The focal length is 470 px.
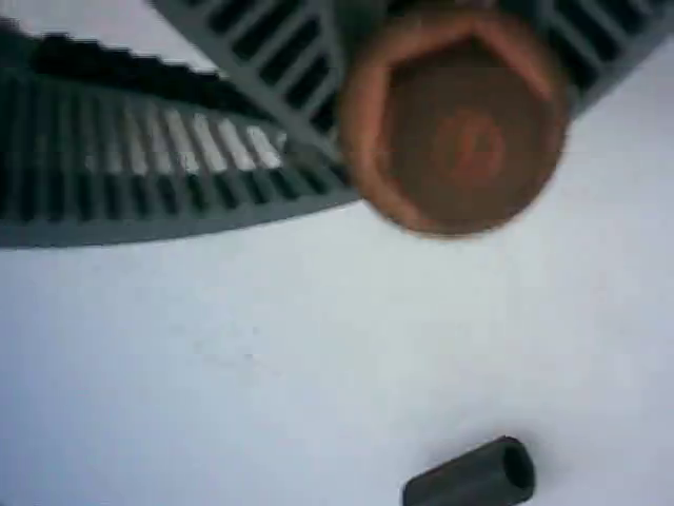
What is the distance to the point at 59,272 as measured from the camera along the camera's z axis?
8.77 inches

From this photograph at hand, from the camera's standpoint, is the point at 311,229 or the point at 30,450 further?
the point at 311,229

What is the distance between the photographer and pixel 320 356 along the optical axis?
0.748 ft

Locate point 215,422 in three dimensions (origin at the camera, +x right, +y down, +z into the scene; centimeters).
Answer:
(-5.2, 7.2, 20.4)

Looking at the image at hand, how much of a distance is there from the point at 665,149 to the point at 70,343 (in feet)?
1.116

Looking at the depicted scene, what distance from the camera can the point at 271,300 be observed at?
0.780ft

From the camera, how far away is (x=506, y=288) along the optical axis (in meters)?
0.270

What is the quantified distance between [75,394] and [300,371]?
9.5 cm

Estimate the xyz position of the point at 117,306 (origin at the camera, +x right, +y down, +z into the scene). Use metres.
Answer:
(-0.101, 0.025, 0.221)

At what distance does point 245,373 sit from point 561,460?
154 mm

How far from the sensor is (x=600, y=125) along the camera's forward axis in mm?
291

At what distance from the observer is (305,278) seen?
0.248m

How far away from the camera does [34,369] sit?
0.200 meters

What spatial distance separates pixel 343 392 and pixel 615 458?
13.7 cm

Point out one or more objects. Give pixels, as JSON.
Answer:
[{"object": "copper bolt", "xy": [458, 131]}]

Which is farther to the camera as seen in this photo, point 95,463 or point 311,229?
point 311,229

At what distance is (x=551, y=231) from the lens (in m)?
0.284
